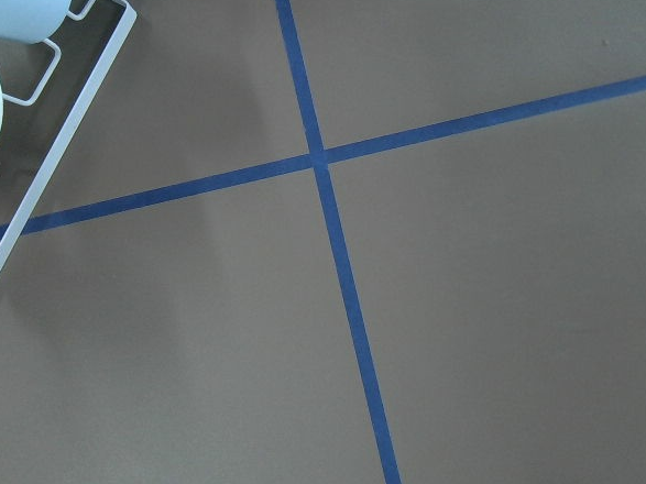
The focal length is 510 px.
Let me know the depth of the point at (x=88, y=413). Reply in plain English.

Somewhere near 13.8 in.

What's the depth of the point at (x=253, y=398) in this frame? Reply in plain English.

The point at (x=253, y=398) sits about 13.7 in away.

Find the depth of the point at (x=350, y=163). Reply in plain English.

That's 13.7 in.

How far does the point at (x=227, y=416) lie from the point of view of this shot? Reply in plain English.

It's 13.7 in away.

